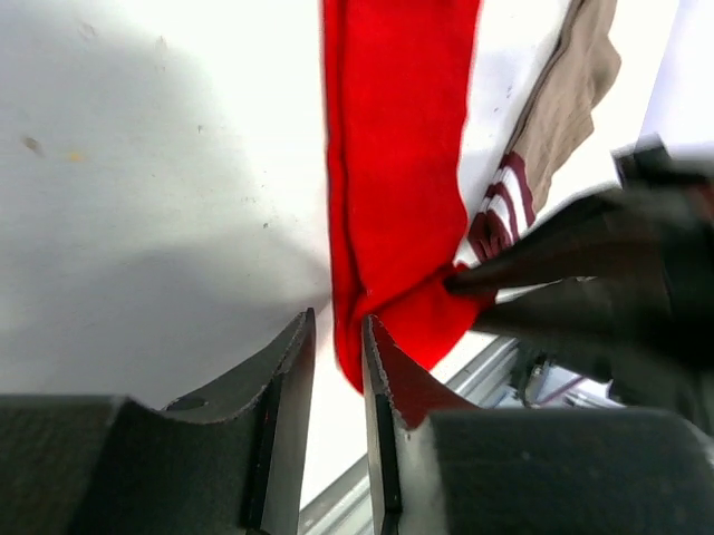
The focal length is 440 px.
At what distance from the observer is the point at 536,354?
424 millimetres

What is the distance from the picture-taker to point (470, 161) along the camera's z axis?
223 mm

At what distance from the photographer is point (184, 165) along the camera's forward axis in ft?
0.353

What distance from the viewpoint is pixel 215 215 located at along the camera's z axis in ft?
0.389

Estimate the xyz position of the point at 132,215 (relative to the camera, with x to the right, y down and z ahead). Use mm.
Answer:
(-52, -13, 101)

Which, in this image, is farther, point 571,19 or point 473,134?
point 571,19

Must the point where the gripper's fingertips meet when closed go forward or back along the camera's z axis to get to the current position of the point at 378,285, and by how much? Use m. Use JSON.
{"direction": "forward", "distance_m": 0.026}

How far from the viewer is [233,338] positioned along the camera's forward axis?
13.6cm

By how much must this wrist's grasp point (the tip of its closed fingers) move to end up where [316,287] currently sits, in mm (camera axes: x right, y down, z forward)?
(-8, -12, 10)

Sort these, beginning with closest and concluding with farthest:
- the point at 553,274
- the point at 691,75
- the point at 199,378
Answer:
the point at 199,378 → the point at 553,274 → the point at 691,75

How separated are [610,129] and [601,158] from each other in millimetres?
30

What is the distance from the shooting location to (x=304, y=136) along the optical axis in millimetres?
134

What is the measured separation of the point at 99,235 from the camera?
0.318 ft

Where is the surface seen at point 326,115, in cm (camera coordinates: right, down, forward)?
(-0.9, -4.9, 13.8)

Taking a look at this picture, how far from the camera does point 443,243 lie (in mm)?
204

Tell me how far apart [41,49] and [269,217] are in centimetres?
6.7

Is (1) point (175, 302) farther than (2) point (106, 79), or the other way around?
(1) point (175, 302)

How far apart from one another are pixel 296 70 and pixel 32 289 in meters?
0.086

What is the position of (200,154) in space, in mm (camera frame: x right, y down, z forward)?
(-39, -29, 110)

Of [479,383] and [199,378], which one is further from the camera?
[479,383]

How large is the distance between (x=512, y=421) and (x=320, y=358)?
0.236ft

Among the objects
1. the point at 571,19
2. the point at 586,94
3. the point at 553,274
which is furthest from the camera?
the point at 586,94

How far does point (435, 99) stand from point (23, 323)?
15.4cm

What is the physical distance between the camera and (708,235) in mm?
97

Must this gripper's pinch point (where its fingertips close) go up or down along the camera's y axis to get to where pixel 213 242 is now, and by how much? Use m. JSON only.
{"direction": "up", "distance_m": 0.025}

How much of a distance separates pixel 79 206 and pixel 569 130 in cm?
31.3

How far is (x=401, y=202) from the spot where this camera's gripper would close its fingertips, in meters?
0.057
